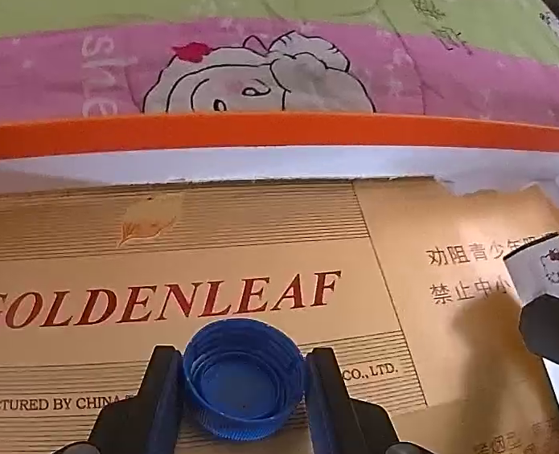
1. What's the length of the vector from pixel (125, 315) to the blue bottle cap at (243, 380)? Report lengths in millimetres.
Approximately 39 millimetres
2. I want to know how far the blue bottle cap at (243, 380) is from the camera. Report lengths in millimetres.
Approximately 125 millimetres
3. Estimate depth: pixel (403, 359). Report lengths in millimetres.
Approximately 144 millimetres
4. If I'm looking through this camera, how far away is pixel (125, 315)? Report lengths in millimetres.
Approximately 134 millimetres
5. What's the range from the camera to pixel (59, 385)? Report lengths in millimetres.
Approximately 118 millimetres
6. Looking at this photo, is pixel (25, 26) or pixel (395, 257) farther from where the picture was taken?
Pixel (25, 26)
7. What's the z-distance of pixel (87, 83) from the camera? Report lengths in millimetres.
Approximately 187 millimetres
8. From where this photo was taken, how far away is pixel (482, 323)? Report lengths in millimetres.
Approximately 157 millimetres
